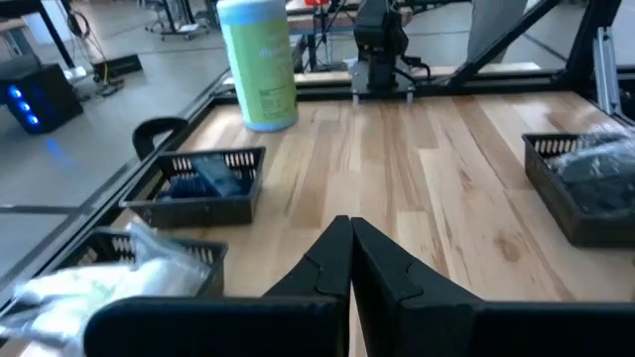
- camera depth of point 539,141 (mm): 395
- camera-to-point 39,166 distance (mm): 2386
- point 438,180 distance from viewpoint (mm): 426
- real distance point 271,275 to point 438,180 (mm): 248
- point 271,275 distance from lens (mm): 328
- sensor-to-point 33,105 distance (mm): 2720
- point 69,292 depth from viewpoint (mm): 243
